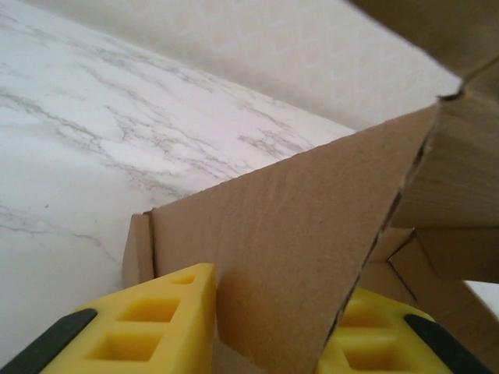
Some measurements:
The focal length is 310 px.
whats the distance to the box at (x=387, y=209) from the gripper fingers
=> 5.7cm
